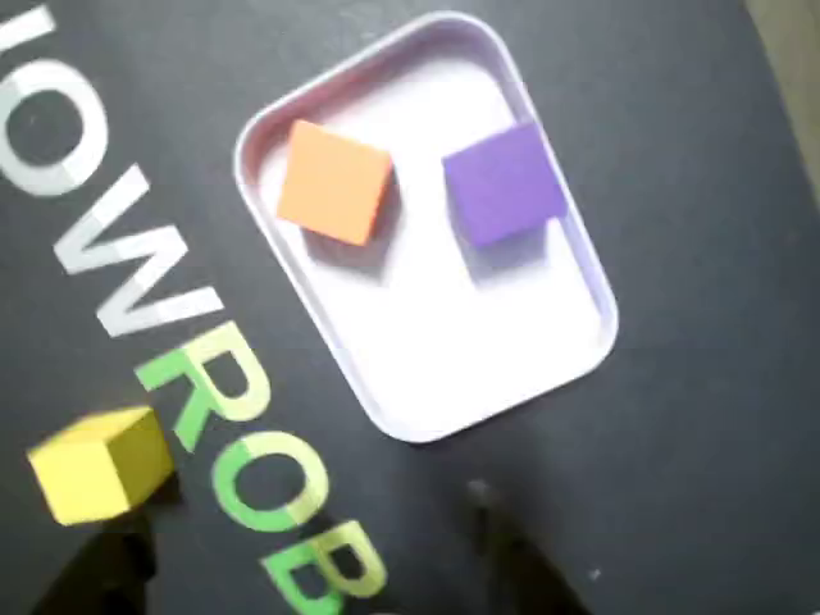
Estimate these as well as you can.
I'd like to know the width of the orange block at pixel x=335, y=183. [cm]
2.4 centimetres
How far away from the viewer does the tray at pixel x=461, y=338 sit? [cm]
14.0 centimetres
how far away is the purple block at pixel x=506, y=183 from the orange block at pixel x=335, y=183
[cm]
4.1 centimetres
